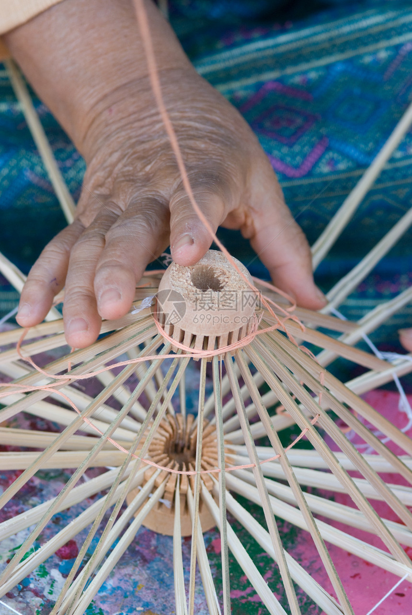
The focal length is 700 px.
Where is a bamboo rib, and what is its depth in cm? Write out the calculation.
Pixel: (40, 140)
Endpoints: (7, 60), (73, 219)
Size in pixels = √((73 − 7)² + (219 − 60)²) = 172 px
True size ≈ 11.0 cm
Depth = focal length × true size ÷ size in pixels = 700 × 11.0 ÷ 172 = 44.8 cm
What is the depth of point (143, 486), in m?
0.343
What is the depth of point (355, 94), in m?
0.520
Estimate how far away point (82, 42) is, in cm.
41.9
